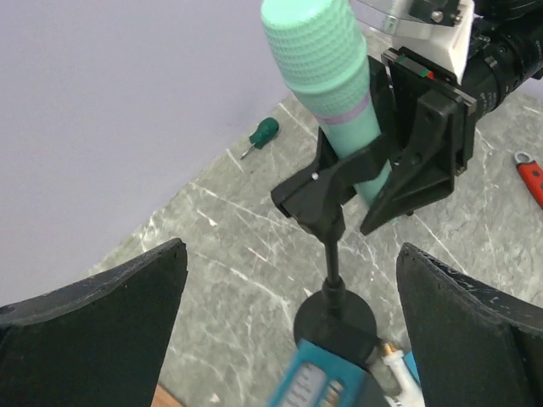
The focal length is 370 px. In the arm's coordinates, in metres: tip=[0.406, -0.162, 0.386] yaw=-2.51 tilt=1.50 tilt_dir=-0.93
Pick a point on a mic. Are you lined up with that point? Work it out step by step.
Mic: at (316, 38)
Where the gripper would land if it went straight down: (312, 391)
Gap right in the image ≈ 0.011 m
Gap up in the image ≈ 0.081 m
Image right, in the arm's axes = (cos(yaw), sin(yaw)) = (cos(-2.51), sin(-2.51)) = (-0.807, -0.590)
Image up, in the arm's axes = (-sin(yaw), cos(yaw)) = (0.590, -0.807)
Move = gap right × image right + gap up × image up = 0.011 × (-0.807, -0.590) + 0.081 × (0.590, -0.807) = (0.039, -0.072) m
Goal = tip + move = (0.406, -0.162) + (0.039, -0.072) = (0.445, -0.234) m
Distance to move = √(0.039² + (-0.072)²) = 0.082 m
Lined up (within 0.02 m)? 0.082 ≥ 0.02, so no
